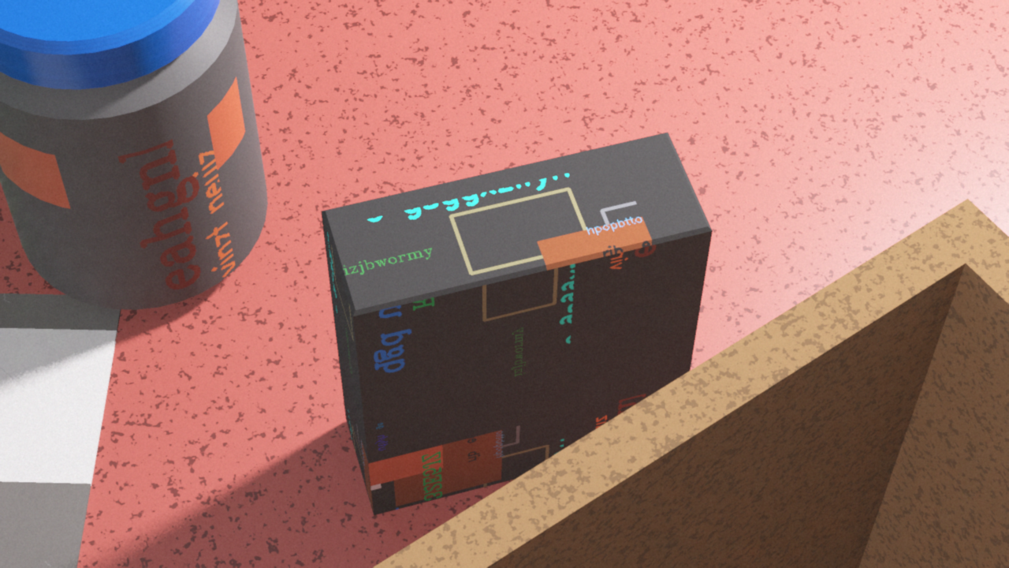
the box at (511, 313) camera depth ... 39.0 cm
point (404, 327) depth from viewpoint ... 38.3 cm
point (425, 389) depth estimate ... 40.4 cm
point (531, 153) distance from lens ... 50.7 cm
point (873, 562) camera depth ... 27.0 cm
point (658, 369) camera range ... 42.6 cm
camera range to point (579, 190) ... 39.2 cm
point (658, 369) distance from point (531, 153) ... 10.1 cm
